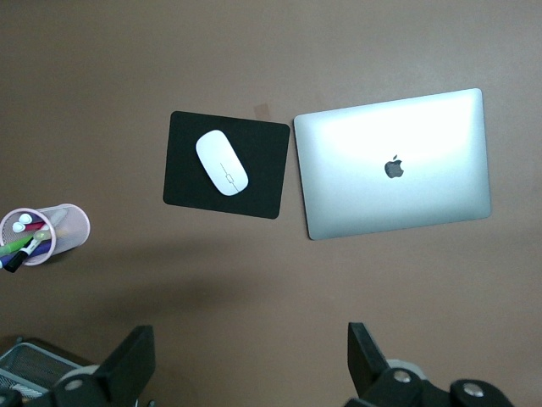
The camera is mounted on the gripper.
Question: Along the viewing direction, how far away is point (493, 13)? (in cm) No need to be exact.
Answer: It's about 51cm away.

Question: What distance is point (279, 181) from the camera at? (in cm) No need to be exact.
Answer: It's roughly 56cm from the lens.

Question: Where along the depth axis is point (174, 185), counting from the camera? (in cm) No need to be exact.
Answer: 57cm or so.

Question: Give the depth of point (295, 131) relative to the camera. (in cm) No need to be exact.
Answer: Estimated at 55cm.

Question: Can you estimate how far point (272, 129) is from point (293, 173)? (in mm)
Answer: Estimated: 82mm.

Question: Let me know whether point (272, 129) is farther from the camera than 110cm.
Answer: no

